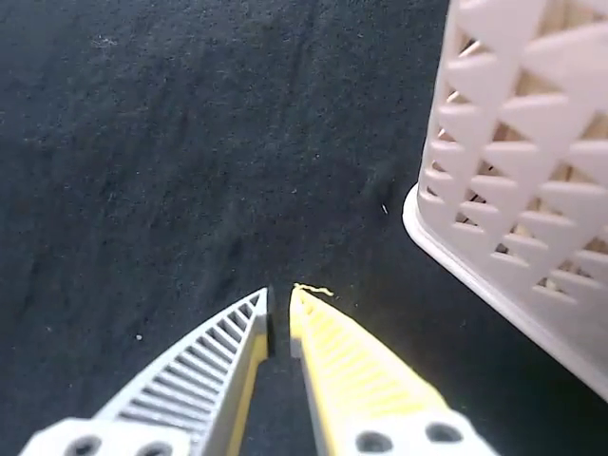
**Which is closest to the camera between the point at (449, 277) and the point at (59, 108)?**
point at (449, 277)

**Which is closest to the camera between the point at (415, 169) and the point at (491, 212)?**
point at (491, 212)

**Which is closest to the camera between the point at (315, 372) and the point at (449, 436)?**
point at (449, 436)

